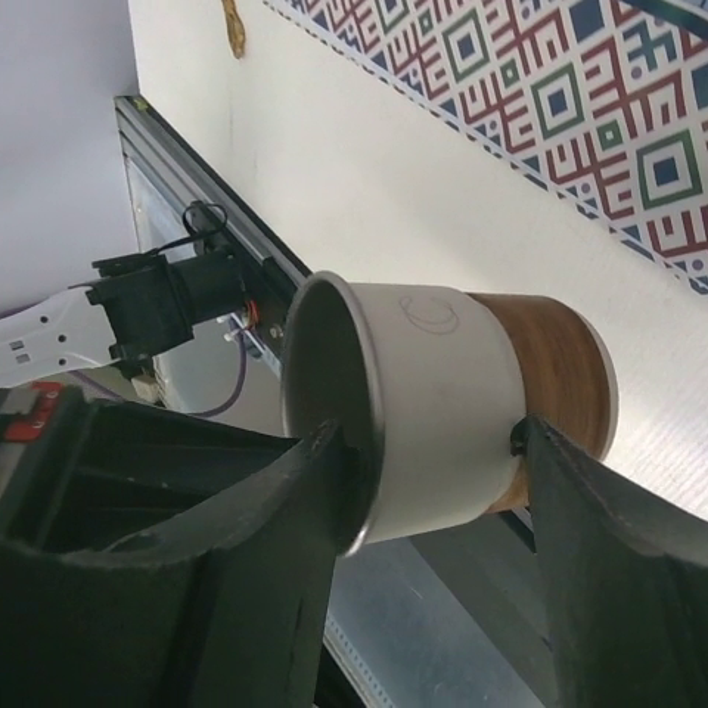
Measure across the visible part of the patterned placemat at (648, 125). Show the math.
Real size ≈ 8.3 cm
Endpoints: (587, 218), (705, 41)
Size in pixels = √((705 − 587)² + (218 − 41)²) = 213 px
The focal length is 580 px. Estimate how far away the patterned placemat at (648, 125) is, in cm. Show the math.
Distance = focal length × real size ÷ size in pixels = 580 × 8.3 ÷ 213 = 22.6 cm
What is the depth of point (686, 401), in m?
0.265
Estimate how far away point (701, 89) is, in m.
0.211
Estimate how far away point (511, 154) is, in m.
0.286
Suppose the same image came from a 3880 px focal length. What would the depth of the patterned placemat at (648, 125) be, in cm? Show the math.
Distance = focal length × real size ÷ size in pixels = 3880 × 8.3 ÷ 213 = 151.2 cm
